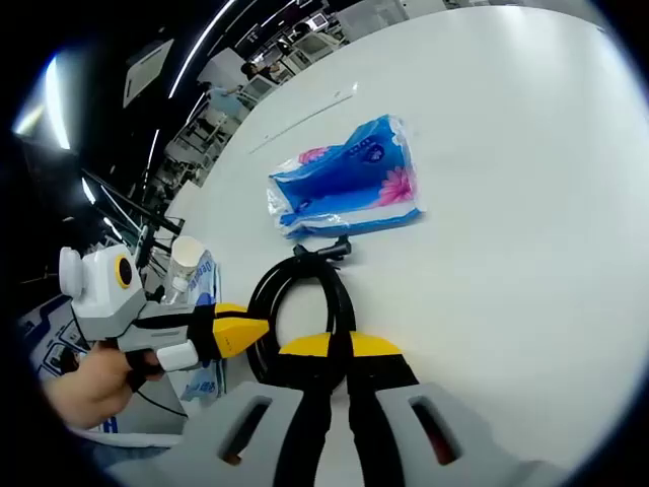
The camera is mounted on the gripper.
Query: how far away is point 163,217 from the camera in this shot
Measure in inches. Use a full sentence.
Result: Seen from the camera, point 163,217 lies at a depth of 27.3 inches.
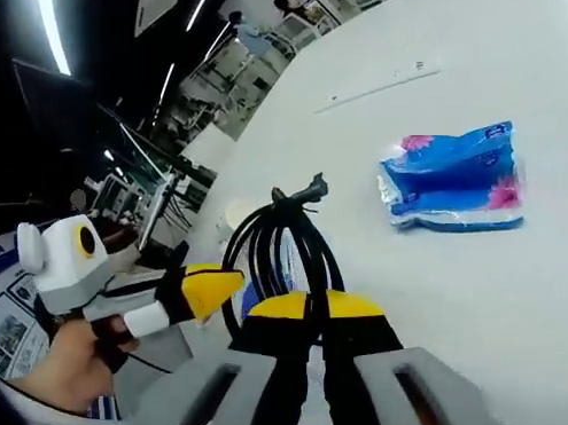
Query: how far away is point 195,141 from the camera in this shot
Measure in inches. Use a full sentence.
Result: Seen from the camera, point 195,141 lies at a depth of 93.1 inches.
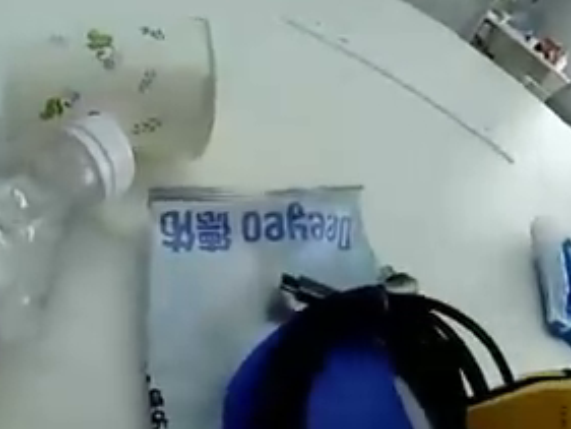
Query: how far away is point 395,373 from the camera in this shot
Measure in inches. Use a full sentence.
Result: Seen from the camera, point 395,373 lies at a depth of 6.2 inches.
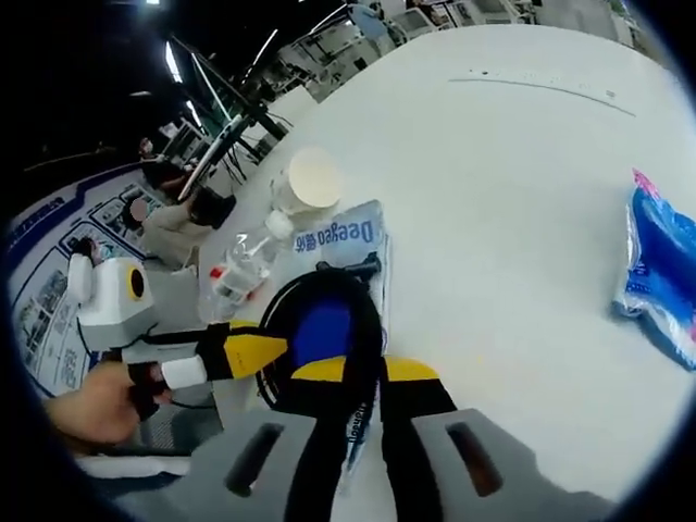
Query: how far away is point 415,158 from the camera in this shot
Measure in inches. Use a full sentence.
Result: Seen from the camera, point 415,158 lies at a depth of 8.3 inches.
